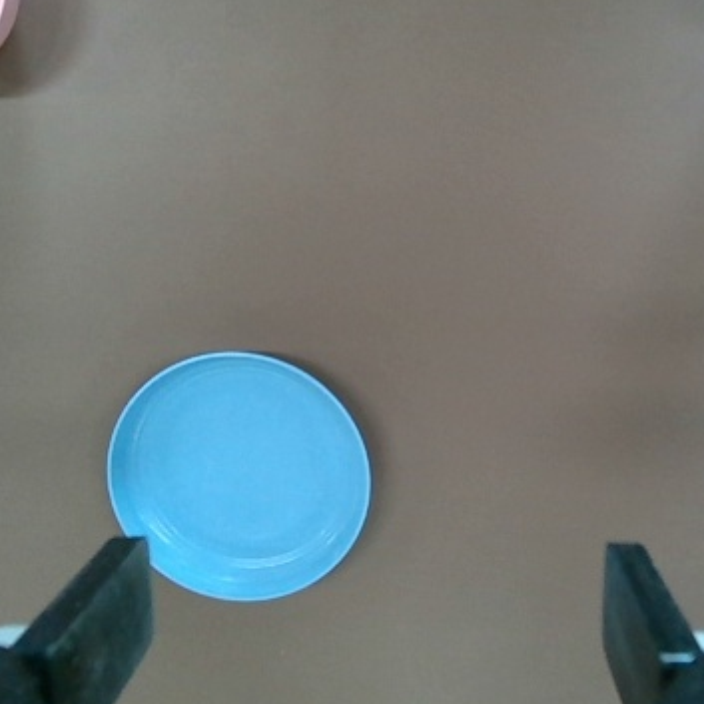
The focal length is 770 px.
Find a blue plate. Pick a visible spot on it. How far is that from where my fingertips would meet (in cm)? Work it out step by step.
Where the fingertips would meet: at (385, 561), depth ≈ 16.4 cm
Blue plate: at (238, 461), depth ≈ 59.7 cm
Forward = object depth − fingertip depth = 59.7 − 16.4 = 43.3 cm
Right of the fingertips ≈ -14.2 cm
Down from the fingertips ≈ 8.1 cm
Total distance = √(forward² + right² + down²) = √(43.3² + (-14.2)² + 8.1²) = 46.3 cm
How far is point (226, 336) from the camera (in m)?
0.584
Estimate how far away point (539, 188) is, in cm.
56.4
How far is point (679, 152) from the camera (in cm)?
55.9
